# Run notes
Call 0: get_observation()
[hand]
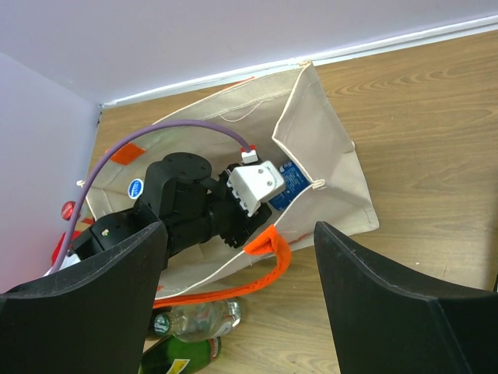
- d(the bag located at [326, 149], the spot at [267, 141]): 8.5 cm
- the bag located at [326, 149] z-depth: 35.6 cm
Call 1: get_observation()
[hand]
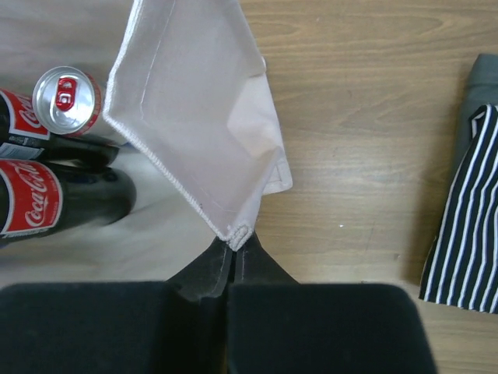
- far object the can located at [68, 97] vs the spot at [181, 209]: the spot at [181, 209]
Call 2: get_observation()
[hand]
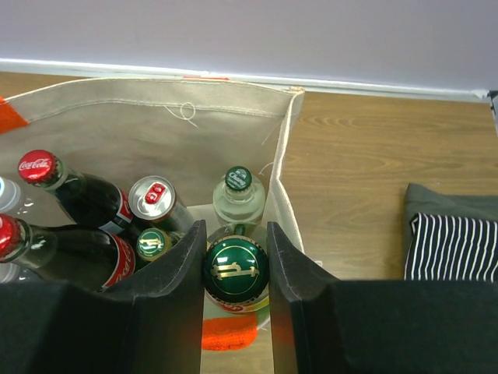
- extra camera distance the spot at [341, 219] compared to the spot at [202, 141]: 16.6 cm
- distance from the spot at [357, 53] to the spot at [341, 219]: 27.8 cm
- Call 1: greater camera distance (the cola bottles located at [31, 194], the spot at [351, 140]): the spot at [351, 140]
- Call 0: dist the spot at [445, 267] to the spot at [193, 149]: 38.3 cm
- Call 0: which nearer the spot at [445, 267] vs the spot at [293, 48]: the spot at [445, 267]
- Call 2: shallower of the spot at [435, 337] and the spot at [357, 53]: the spot at [435, 337]
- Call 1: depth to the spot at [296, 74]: 33.9 cm
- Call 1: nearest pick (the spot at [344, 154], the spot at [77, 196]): the spot at [77, 196]
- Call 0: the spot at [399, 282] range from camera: 7.4 cm
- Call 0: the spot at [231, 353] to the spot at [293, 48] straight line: 57.3 cm
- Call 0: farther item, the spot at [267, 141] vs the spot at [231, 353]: the spot at [231, 353]
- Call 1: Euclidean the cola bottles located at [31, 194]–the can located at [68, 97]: 7.6 cm
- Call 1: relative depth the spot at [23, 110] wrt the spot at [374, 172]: -9.9 cm
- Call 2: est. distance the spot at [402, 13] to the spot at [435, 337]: 52.2 cm
